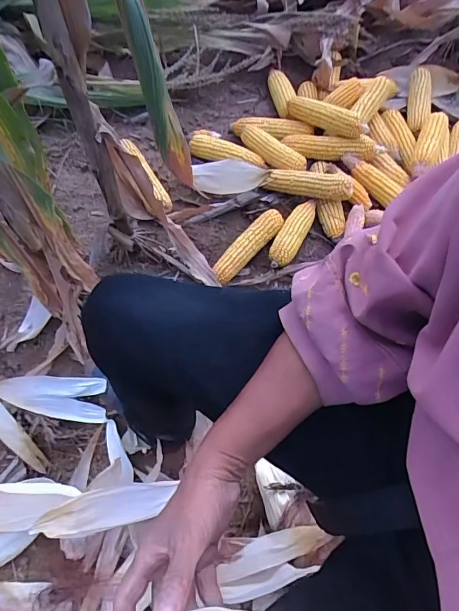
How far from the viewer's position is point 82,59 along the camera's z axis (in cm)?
60.6

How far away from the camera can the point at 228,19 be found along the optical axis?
116.4 cm

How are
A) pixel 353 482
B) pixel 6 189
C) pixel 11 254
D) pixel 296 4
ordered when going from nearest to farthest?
pixel 353 482 → pixel 6 189 → pixel 11 254 → pixel 296 4

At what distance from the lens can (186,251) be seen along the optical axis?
0.902 meters

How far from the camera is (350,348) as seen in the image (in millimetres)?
344

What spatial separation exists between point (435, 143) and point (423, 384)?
0.925 m

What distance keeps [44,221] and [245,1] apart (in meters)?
0.974

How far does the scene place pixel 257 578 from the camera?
62.6cm

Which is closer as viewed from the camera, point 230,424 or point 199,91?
point 230,424

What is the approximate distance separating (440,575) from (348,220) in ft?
2.525

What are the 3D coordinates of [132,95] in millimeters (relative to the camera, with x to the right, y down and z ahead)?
(-252, -544, 1110)

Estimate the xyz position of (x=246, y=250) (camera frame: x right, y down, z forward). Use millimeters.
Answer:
(37, -119, 923)

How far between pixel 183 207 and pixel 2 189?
0.472 m

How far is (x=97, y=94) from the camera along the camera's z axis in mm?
1082

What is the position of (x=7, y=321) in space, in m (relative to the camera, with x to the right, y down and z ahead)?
(-0.457, 0.033, 0.883)

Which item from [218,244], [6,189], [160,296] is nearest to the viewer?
[160,296]

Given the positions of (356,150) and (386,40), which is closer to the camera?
(356,150)

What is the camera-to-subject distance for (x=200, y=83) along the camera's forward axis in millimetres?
1148

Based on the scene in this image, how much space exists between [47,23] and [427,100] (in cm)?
93.1

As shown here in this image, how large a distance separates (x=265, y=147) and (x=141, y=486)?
784mm

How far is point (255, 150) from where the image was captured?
1.027 m

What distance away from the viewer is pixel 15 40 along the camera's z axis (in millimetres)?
1095

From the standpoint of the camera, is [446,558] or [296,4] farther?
[296,4]
